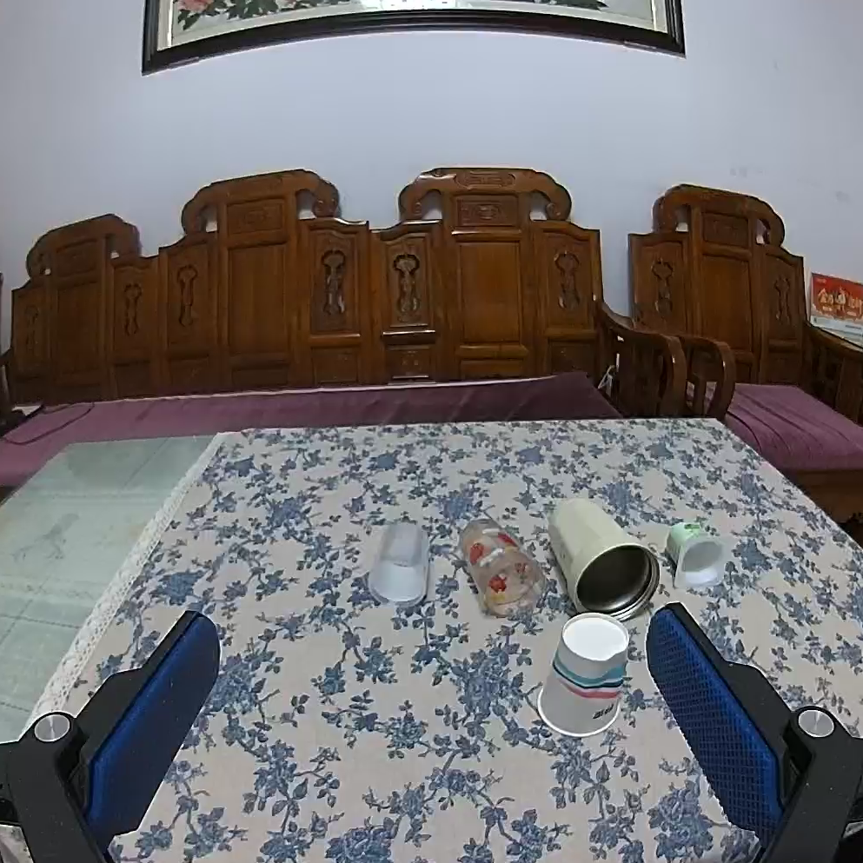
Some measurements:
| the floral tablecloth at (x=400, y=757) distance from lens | 37.6 cm |
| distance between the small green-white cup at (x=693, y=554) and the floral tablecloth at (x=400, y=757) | 37.6 cm |
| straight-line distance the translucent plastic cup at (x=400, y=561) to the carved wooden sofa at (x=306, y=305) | 124.2 cm |
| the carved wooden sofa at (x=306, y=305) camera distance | 156.9 cm |
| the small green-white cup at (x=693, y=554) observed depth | 53.6 cm |
